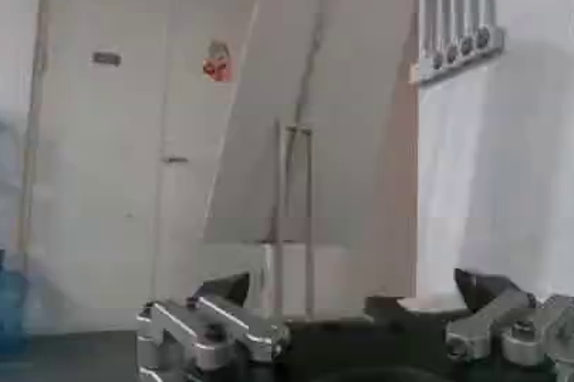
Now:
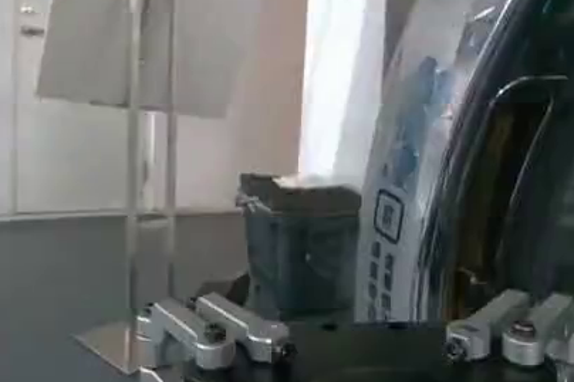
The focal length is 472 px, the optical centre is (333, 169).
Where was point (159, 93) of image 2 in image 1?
[299, 229]
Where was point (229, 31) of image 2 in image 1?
[356, 167]
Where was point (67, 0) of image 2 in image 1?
[230, 160]
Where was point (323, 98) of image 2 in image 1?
[440, 215]
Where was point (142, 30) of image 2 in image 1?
[285, 175]
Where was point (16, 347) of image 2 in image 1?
out of view
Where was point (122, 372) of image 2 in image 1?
out of view
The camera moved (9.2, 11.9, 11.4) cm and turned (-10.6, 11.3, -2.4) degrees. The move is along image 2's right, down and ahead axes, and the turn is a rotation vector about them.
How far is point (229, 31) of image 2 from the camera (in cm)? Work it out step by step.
Same point in image 1: (356, 167)
Lens distortion: small
Without the rotation = (356, 167) rotated by (10.6, -11.3, 2.4) degrees = (264, 77)
Shift in y = 77 − 31 = 46 px
Pixels from centre = 77 − 169 = -92 px
Depth = (focal length × move down − pixels from centre × move ahead) ÷ shift = (472 × 11.9 − (-92) × 11.4) ÷ 46 = (5616.8 − (-1048.8)) ÷ 46 = 6665.6 ÷ 46 = 144.9 cm
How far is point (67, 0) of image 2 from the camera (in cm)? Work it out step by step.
Same point in image 1: (230, 160)
Lens distortion: small
Without the rotation = (230, 160) rotated by (10.6, -11.3, 2.4) degrees = (125, 61)
Shift in y = 61 − 0 = 61 px
Pixels from centre = 61 − 169 = -108 px
Depth = (focal length × move down − pixels from centre × move ahead) ÷ shift = (472 × 11.9 − (-108) × 11.4) ÷ 61 = (5616.8 − (-1231.2)) ÷ 61 = 6848 ÷ 61 = 112.3 cm
